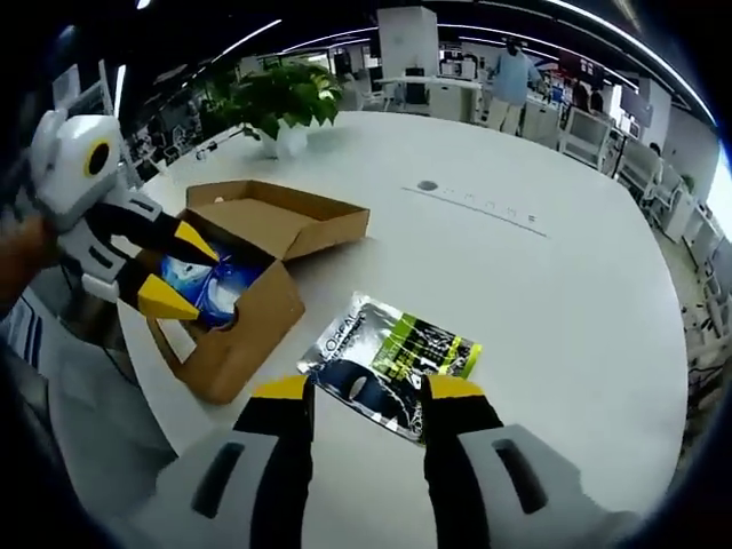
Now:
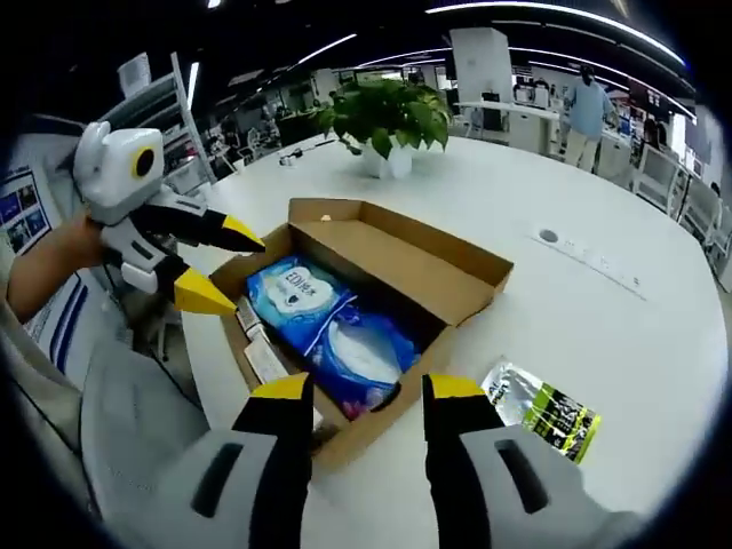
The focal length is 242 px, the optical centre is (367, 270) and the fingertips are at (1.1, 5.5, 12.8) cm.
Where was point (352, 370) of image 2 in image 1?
[221, 310]
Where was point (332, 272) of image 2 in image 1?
[217, 242]
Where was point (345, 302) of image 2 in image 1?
[221, 261]
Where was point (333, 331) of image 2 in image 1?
[213, 285]
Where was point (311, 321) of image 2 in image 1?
[200, 282]
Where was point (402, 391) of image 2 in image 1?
[240, 314]
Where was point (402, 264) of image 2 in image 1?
[267, 225]
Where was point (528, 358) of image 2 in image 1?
[387, 291]
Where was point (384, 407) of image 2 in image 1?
[231, 329]
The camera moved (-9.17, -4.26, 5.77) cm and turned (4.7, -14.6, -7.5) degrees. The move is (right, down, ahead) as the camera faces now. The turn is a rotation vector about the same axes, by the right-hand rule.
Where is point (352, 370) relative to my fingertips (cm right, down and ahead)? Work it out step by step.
Same point in image 1: (221, 310)
Lens distortion: too large to triangulate
Depth by eye ≈ 20.3 cm
Right of the camera ≈ -1.3 cm
Down from the camera ≈ 8.9 cm
From the fingertips = (right, down, depth) − fingertips = (-1.3, 8.9, 20.3) − (1.1, 5.5, 12.8) = (-2.4, 3.4, 7.5) cm
If I closed now, would that point be between the fingertips? no
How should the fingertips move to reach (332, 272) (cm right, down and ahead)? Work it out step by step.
Same point in image 1: (217, 242)
Lens distortion: too large to triangulate
Depth by eye ≈ 31.6 cm
Right of the camera = (x − centre x) × depth / focal length = (332 − 367) × 31.6 / 242 = -4.6 cm
Down from the camera = (y − centre y) × depth / focal length = (272 − 270) × 31.6 / 242 = 0.3 cm
From the fingertips = (right, down, depth) − fingertips = (-4.6, 0.3, 31.6) − (1.1, 5.5, 12.8) = (-5.7, -5.2, 18.8) cm
If I closed now, would that point be between the fingertips? no
